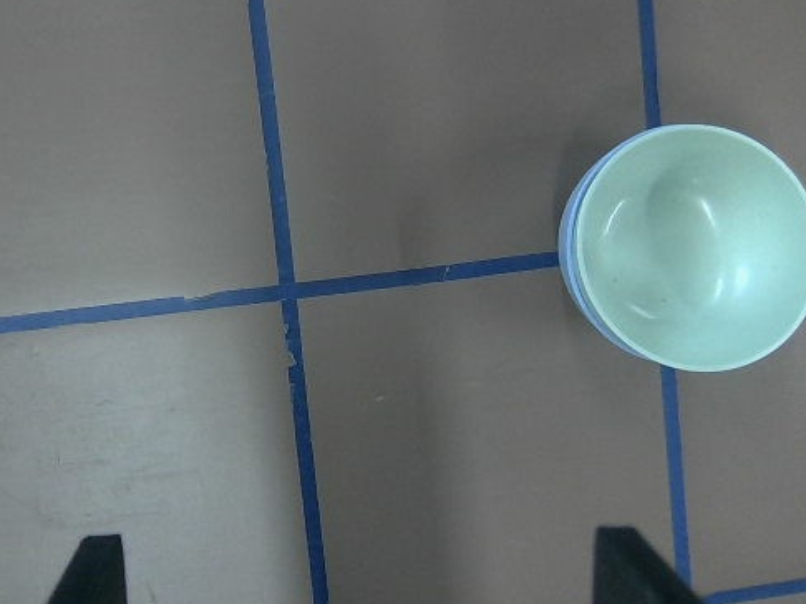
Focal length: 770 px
Prompt: Fingertips to the bowl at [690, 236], what's the distance?
Response: About 40.1 centimetres

